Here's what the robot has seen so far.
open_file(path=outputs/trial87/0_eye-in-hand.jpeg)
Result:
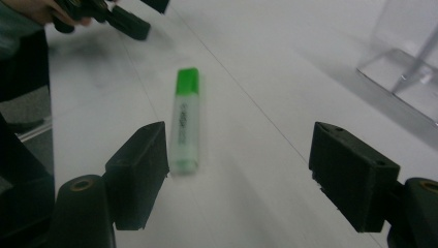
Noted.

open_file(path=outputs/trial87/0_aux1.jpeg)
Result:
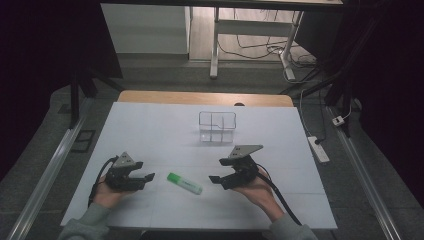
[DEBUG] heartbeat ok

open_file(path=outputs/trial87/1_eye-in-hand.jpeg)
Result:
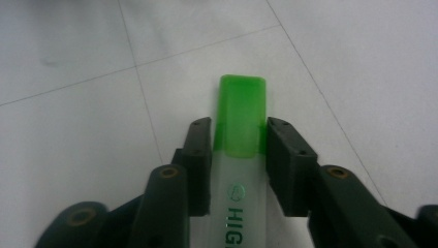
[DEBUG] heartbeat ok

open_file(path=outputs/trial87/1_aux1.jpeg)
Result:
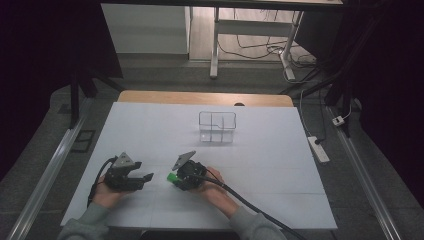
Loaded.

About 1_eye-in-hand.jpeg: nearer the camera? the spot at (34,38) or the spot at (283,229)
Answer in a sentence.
Looking at the spot at (34,38) and the spot at (283,229), the camera sits closer to the spot at (283,229).
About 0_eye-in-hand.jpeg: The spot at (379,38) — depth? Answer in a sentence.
Looking through the camera, the spot at (379,38) is about 25.0 cm away.
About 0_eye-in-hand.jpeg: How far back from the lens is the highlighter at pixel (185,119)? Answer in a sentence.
The estimated depth of the highlighter at pixel (185,119) from the camera is 20.6 cm.
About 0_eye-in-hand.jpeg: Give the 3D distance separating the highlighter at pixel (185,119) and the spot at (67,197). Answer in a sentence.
The distance separating the highlighter at pixel (185,119) and the spot at (67,197) is roughly 14.7 cm.
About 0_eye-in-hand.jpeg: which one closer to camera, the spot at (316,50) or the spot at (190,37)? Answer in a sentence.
In the depth comparison of the spot at (316,50) and the spot at (190,37), the closer one is the spot at (316,50).
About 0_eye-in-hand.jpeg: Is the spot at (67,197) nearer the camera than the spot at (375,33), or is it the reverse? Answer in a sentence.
Looking at the spot at (67,197) and the spot at (375,33), the camera sits closer to the spot at (67,197).
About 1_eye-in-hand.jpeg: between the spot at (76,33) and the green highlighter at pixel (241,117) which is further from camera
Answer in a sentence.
Comparing how far the spot at (76,33) and the green highlighter at pixel (241,117) are from the camera, the farther is the spot at (76,33).
